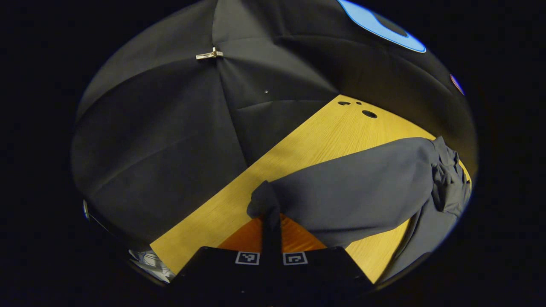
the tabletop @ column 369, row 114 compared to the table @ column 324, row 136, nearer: The table.
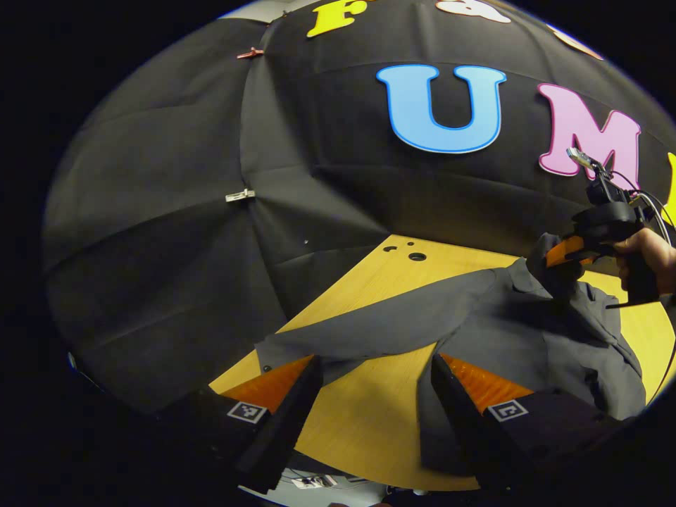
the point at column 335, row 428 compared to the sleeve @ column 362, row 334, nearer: The point at column 335, row 428.
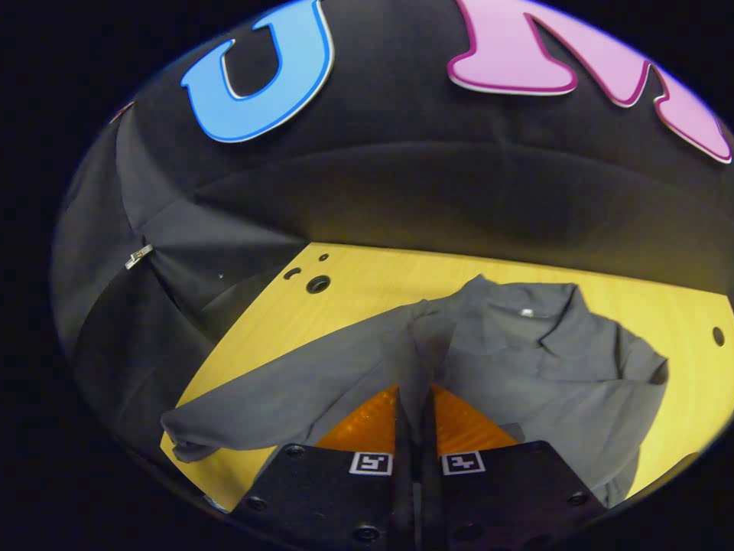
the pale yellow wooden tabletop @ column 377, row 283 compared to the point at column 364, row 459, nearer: The point at column 364, row 459.
